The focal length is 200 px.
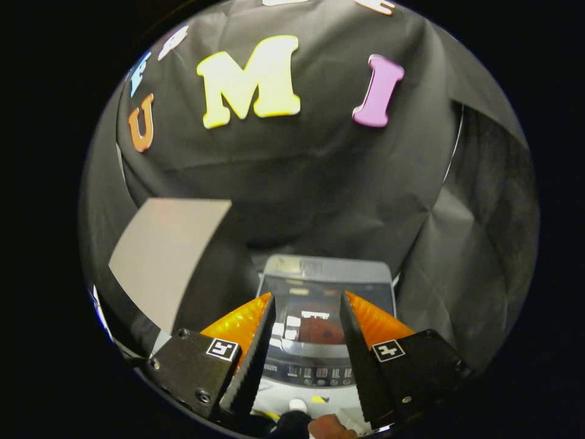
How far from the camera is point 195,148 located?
0.55m

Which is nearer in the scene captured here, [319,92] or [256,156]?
[319,92]

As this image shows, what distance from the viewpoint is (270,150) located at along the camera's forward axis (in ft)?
1.75

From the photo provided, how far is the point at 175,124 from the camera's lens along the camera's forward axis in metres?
0.48

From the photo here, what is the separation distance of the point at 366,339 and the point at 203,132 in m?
0.66

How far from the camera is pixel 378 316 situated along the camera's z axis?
10.2 centimetres

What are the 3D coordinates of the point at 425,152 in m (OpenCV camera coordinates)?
(0.347, -0.211, 0.406)

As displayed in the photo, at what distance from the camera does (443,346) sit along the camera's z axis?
0.159 ft

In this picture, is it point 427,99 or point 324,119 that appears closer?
point 427,99

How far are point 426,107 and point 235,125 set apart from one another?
51.9 cm

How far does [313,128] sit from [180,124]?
430 mm

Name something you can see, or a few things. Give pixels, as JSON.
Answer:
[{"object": "top-loading washing machine", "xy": [324, 286]}, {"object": "plain pale grey panel", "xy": [167, 256]}]

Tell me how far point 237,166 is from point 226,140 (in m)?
0.10

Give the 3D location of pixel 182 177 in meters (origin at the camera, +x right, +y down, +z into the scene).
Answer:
(-0.407, -0.177, 0.622)

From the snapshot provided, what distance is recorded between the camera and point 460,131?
332mm

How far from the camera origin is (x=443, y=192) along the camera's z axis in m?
0.49

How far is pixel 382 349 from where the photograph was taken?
0.06 meters
